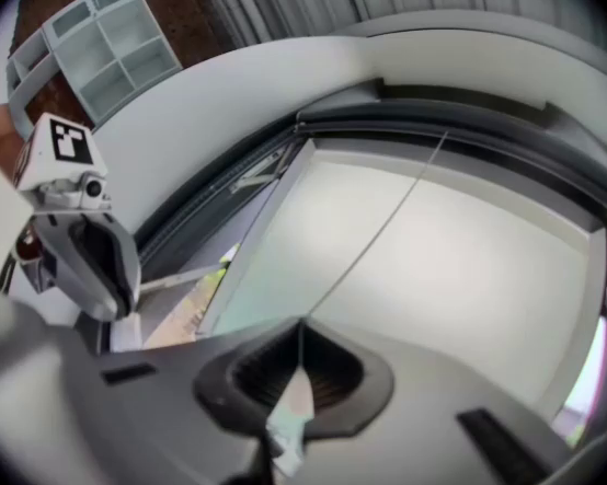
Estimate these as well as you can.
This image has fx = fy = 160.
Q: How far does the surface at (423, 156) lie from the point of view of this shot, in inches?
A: ~11.0 in
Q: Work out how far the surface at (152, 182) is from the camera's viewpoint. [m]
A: ~0.304 m
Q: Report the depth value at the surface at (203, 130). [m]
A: ~0.335 m
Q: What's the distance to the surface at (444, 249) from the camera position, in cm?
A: ~24.6 cm
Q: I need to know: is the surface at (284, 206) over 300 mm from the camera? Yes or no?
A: yes
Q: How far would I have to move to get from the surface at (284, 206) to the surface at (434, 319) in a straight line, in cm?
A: ~46.7 cm
